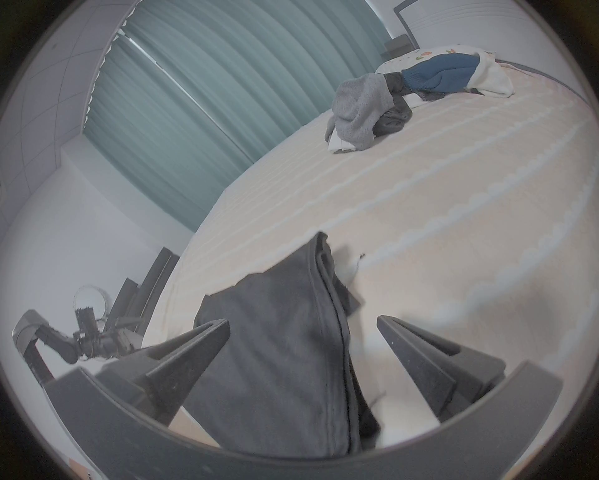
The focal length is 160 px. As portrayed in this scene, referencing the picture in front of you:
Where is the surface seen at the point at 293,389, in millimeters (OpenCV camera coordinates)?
(-5, 127, 108)

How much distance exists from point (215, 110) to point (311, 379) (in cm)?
181.3

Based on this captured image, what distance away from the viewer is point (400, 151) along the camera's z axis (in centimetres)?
22.0

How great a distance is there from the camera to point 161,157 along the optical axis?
1.387 m

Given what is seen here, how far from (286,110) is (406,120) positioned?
128.0 centimetres

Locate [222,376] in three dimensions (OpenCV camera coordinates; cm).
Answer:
(-9.7, 17.2, 15.6)

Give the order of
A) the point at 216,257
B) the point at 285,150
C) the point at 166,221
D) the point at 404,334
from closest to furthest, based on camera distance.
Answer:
the point at 404,334 < the point at 216,257 < the point at 285,150 < the point at 166,221

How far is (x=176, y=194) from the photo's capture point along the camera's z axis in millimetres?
1779

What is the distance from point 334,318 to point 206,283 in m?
0.376

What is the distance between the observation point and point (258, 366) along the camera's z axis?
140 millimetres

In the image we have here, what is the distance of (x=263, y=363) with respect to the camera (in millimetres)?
139

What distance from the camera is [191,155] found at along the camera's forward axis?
1.418 meters

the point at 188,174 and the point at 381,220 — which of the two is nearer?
the point at 381,220

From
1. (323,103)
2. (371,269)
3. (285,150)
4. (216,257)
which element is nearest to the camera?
(371,269)

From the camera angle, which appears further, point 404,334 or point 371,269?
point 371,269

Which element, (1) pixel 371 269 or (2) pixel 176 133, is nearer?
(1) pixel 371 269

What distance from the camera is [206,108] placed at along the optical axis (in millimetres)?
1093

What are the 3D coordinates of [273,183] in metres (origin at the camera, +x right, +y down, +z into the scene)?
(-0.087, -0.191, 0.522)

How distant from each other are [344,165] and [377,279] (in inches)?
9.65

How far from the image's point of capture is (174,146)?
131.7 cm

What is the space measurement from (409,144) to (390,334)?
0.945 ft

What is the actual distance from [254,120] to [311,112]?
505 millimetres

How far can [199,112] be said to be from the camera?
43.74 inches
